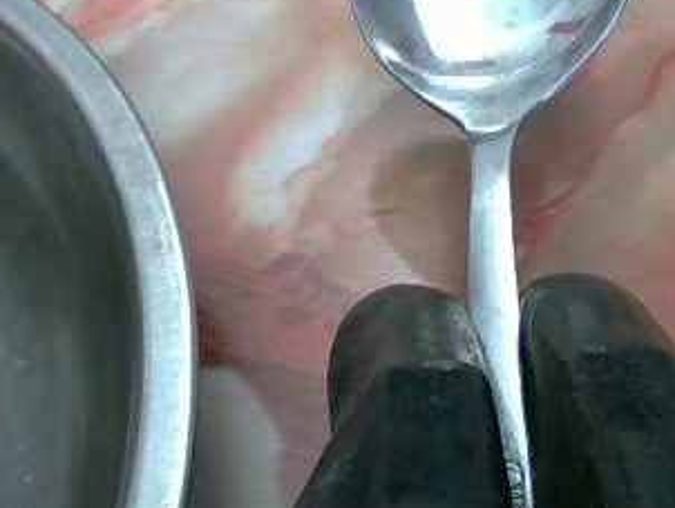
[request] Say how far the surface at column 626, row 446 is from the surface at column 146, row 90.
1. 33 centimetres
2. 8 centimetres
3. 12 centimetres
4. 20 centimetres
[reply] 3
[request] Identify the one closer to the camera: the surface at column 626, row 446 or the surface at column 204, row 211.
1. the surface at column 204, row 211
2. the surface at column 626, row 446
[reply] 2
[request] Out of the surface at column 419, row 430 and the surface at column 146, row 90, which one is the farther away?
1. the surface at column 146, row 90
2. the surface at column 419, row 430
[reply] 1
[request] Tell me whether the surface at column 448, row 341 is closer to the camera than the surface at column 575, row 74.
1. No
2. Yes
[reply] 2
